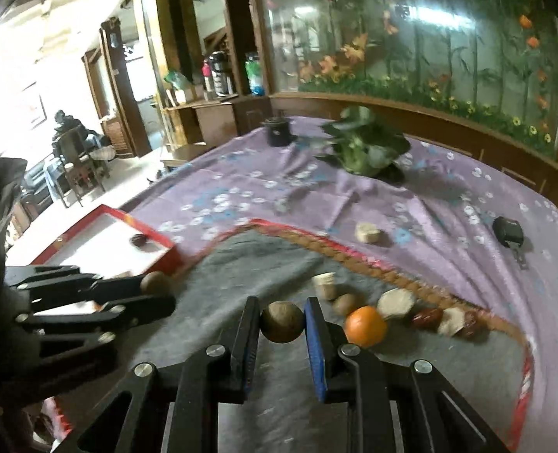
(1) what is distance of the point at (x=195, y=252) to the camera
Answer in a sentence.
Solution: From the viewpoint of this photo, the point at (x=195, y=252) is 11.5 inches away.
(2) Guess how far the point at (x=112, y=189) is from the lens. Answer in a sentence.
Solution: The distance from the camera to the point at (x=112, y=189) comes out to 95.8 inches.
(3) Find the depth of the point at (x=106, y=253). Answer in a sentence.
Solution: Along the camera's viewing axis, the point at (x=106, y=253) is 11.5 inches out.
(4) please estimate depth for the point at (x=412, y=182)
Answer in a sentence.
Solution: The point at (x=412, y=182) appears at a camera distance of 14.1 inches.
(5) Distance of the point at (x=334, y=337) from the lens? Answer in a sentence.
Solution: The estimated depth of the point at (x=334, y=337) from the camera is 3.3 inches.
